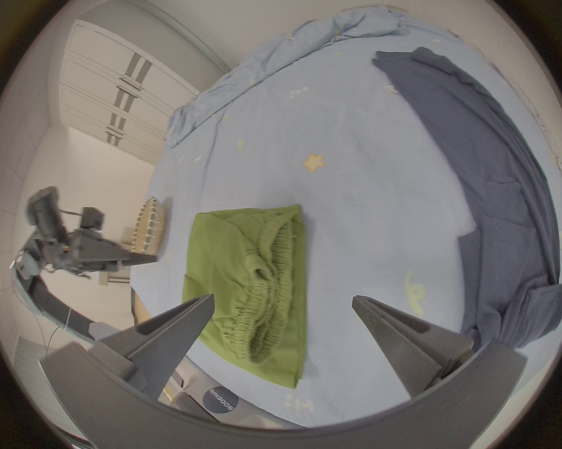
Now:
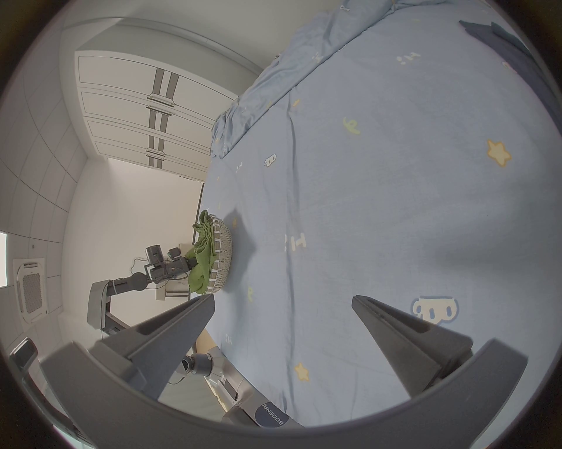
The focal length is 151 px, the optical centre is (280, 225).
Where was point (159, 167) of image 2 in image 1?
[115, 144]
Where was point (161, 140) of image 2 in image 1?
[122, 119]
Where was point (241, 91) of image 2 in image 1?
[201, 88]
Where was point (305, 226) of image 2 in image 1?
[201, 207]
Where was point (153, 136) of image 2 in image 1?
[116, 114]
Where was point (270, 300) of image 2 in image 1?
[178, 259]
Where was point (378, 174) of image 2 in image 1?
[238, 177]
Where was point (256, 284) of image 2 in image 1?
[172, 249]
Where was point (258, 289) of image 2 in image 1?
[173, 252]
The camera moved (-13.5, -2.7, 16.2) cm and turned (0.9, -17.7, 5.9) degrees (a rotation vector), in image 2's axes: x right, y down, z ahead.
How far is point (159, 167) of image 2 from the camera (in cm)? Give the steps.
Match in image 1: (115, 144)
Lens distortion: too large to triangulate
Depth by eye ≈ 166.5 cm
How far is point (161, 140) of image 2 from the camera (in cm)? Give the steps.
Match in image 1: (122, 119)
Lens distortion: too large to triangulate
Depth by eye ≈ 121.5 cm
